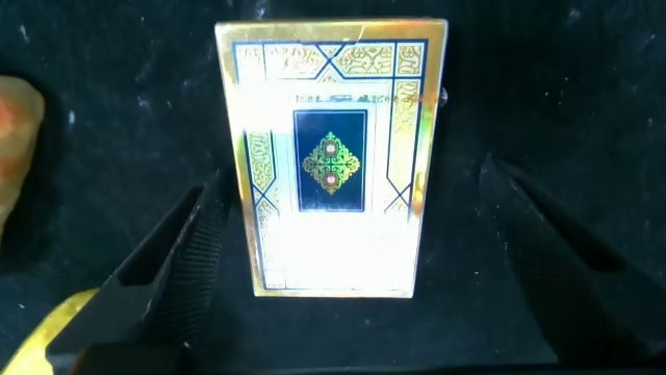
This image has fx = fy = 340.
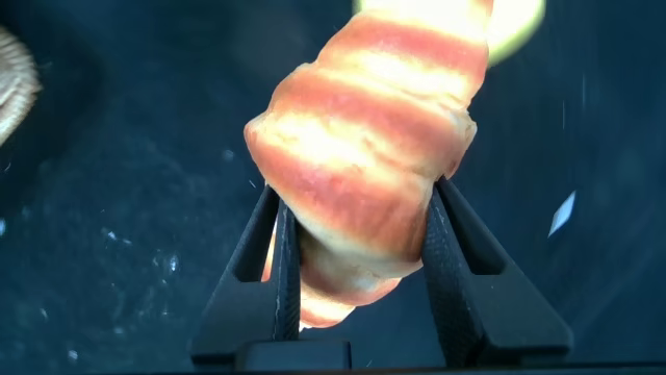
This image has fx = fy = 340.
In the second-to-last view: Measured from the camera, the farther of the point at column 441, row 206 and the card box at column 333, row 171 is the point at column 441, row 206.
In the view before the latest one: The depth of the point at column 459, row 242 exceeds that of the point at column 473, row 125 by 20 millimetres.
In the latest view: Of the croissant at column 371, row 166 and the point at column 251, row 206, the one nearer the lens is the croissant at column 371, row 166.
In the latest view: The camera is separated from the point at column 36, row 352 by 183 millimetres.
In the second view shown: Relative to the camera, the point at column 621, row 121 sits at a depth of 206 millimetres.
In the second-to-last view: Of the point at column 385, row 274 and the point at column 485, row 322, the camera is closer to the point at column 385, row 274.
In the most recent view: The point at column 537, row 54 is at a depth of 195 millimetres.
